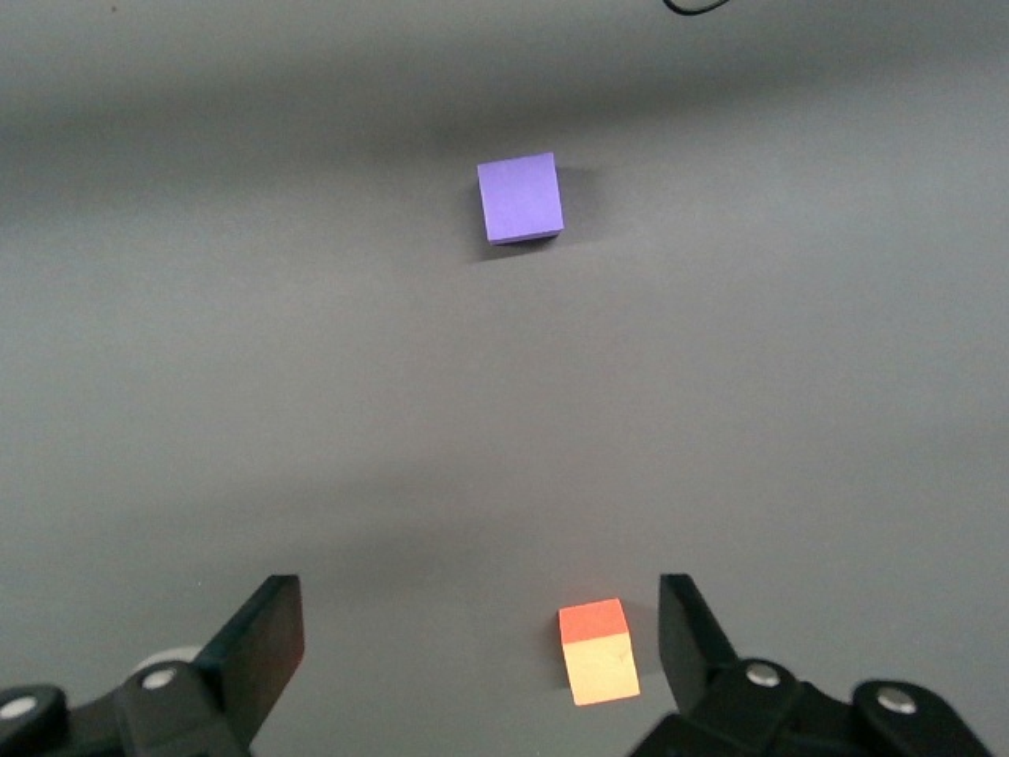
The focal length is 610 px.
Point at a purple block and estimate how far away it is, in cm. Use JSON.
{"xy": [521, 197], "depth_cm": 47.9}
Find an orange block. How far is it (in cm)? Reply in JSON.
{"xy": [598, 652], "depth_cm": 53.9}
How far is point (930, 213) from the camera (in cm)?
53.0
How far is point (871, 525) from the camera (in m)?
0.576
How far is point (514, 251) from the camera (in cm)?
54.5
